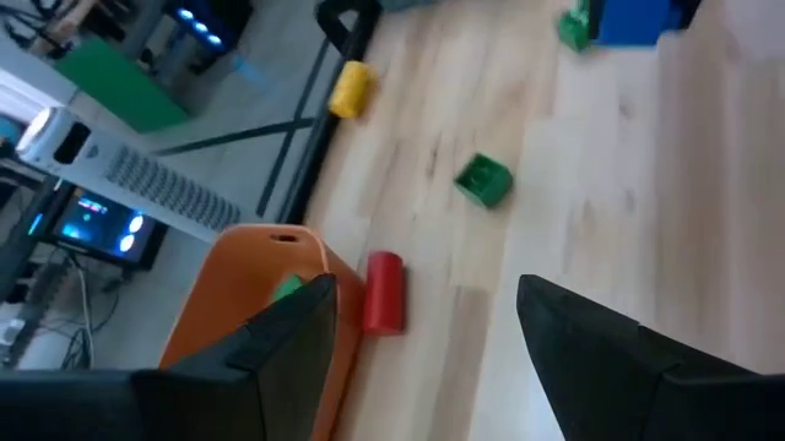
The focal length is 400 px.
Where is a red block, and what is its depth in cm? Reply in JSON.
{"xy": [383, 292], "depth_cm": 30.5}
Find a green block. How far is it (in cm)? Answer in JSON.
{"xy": [483, 180], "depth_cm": 30.8}
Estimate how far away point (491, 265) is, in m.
0.296
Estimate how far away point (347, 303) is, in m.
0.299
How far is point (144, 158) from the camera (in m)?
1.189
